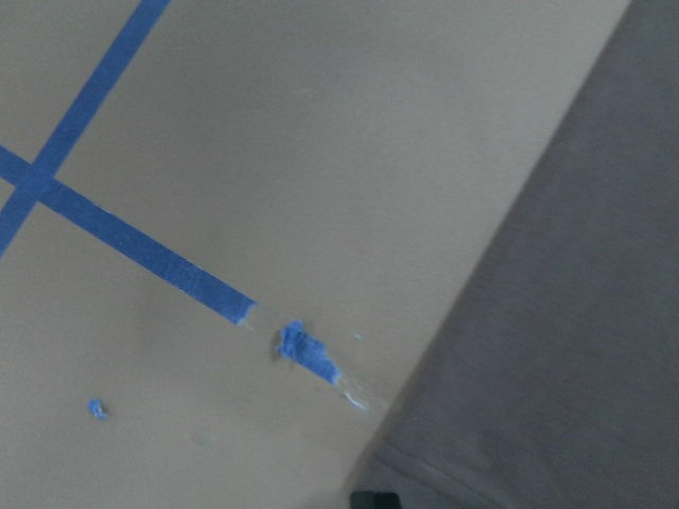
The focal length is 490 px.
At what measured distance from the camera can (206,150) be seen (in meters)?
0.178

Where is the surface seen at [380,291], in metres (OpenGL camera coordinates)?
(0.014, -0.012, -0.169)

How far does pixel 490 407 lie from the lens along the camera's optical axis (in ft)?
0.533

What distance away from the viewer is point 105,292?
0.174 m

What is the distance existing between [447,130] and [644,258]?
7.9 centimetres

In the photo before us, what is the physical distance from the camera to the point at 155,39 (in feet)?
0.602

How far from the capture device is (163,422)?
16.8 centimetres

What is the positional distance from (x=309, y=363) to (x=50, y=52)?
15.2 centimetres

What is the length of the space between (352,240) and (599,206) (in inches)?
3.34

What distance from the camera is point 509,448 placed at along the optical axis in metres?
0.161

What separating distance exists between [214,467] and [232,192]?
0.309 ft

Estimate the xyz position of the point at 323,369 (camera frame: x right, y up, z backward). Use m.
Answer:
(-0.006, -0.038, -0.167)

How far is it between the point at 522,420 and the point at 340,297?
0.237ft

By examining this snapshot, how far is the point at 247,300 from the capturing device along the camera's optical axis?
0.171 m

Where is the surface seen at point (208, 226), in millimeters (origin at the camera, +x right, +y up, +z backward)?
(-47, 11, -175)

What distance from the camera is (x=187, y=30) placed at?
183mm

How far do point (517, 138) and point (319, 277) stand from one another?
0.084 meters

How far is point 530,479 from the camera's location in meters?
0.159
